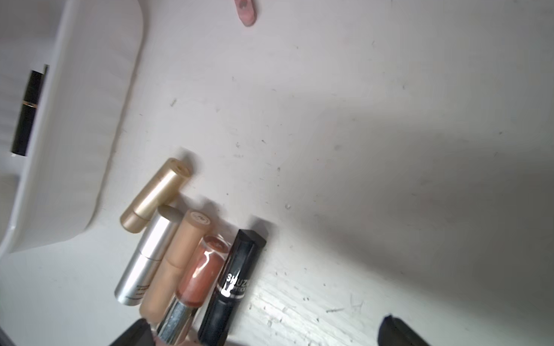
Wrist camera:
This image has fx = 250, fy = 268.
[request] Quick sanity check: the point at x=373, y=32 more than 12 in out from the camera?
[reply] No
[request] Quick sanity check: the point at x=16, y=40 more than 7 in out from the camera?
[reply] Yes
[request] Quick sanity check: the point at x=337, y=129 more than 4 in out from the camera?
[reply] Yes
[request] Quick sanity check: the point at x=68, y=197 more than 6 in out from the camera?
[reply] Yes
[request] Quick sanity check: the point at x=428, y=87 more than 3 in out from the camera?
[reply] Yes
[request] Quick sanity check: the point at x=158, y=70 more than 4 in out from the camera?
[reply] Yes
